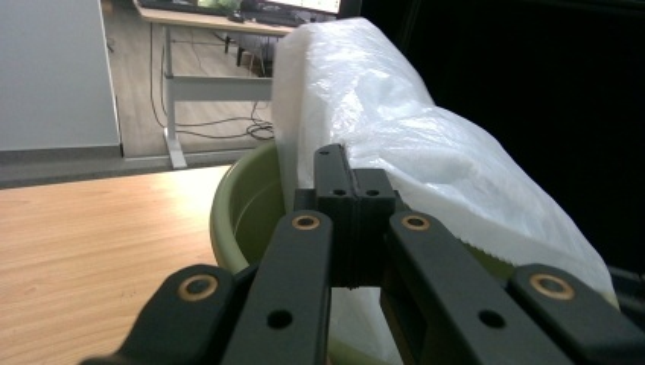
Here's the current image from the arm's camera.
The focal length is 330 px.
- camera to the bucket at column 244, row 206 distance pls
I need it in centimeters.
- It's 21.0 cm away.
